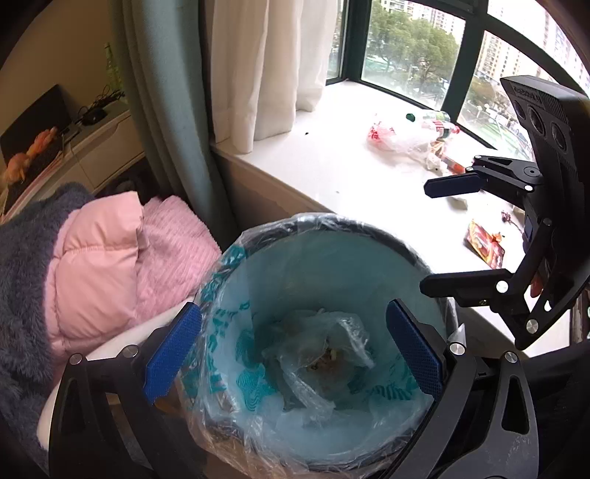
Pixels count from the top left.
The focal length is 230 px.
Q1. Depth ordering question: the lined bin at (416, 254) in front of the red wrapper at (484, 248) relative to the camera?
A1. Yes.

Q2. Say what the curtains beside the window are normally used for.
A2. Blocking light and giving privacy

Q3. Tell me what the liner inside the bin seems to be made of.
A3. Thin plastic

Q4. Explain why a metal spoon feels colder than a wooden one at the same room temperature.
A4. Metal conducts heat away from your hand faster than wood does.

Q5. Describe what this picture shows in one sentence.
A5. Black gripper jaws with blue pads are held over a bin lined with a plastic bag, next to a white windowsill with some litter on it and a pile of pink and grey soft items.

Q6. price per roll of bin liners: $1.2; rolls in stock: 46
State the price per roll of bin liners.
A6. $1.2

